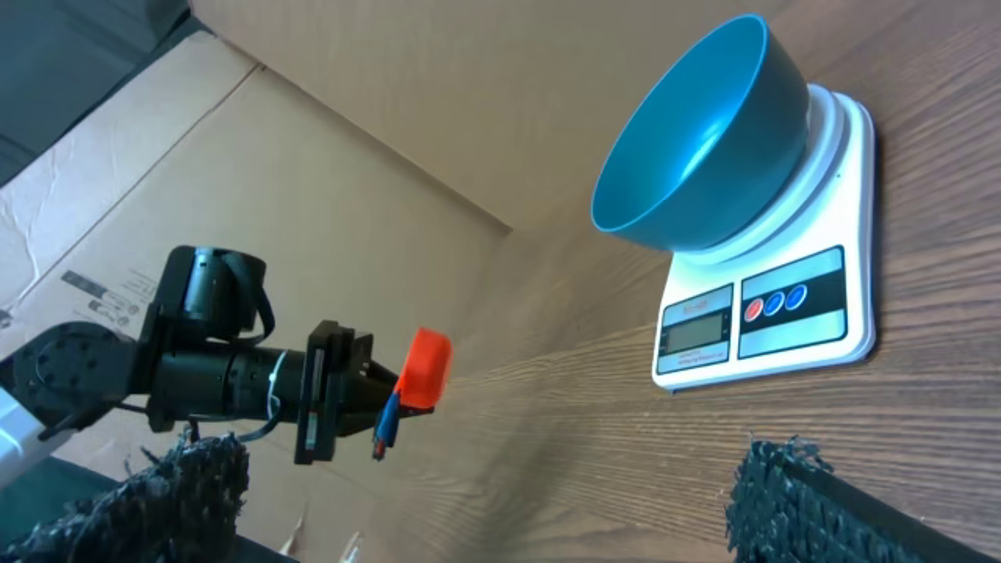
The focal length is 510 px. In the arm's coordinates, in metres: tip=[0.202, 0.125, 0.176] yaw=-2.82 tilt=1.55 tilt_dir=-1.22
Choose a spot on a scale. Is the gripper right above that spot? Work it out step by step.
Scale: at (767, 302)
Where the gripper would land: below the image
Offset right in the image ≈ 0.031 m
Offset up in the image ≈ 0.196 m
Image right, in the arm's axes = (cos(yaw), sin(yaw)) = (cos(-2.82), sin(-2.82)) = (-0.949, -0.316)
Image up, in the arm's axes = (-sin(yaw), cos(yaw)) = (0.316, -0.949)
Move = offset right × image right + offset up × image up = 0.031 × (-0.949, -0.316) + 0.196 × (0.316, -0.949) = (0.033, -0.196) m
Goal = tip + move = (0.202, 0.125) + (0.033, -0.196) = (0.235, -0.071) m
Distance to move = √(0.033² + (-0.196)²) = 0.199 m
Lined up (within 0.02 m)? 0.199 ≥ 0.02, so no
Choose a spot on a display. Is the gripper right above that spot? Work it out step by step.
Display: at (696, 333)
Where the gripper would land: below the image
Offset right in the image ≈ -0.017 m
Offset up in the image ≈ 0.226 m
Image right, in the arm's axes = (cos(yaw), sin(yaw)) = (cos(-2.82), sin(-2.82)) = (-0.949, -0.316)
Image up, in the arm's axes = (-sin(yaw), cos(yaw)) = (0.316, -0.949)
Move = offset right × image right + offset up × image up = -0.017 × (-0.949, -0.316) + 0.226 × (0.316, -0.949) = (0.088, -0.209) m
Goal = tip + move = (0.202, 0.125) + (0.088, -0.209) = (0.290, -0.084) m
Distance to move = √(0.088² + (-0.209)²) = 0.227 m
Lined up (within 0.02 m)? 0.227 ≥ 0.02, so no
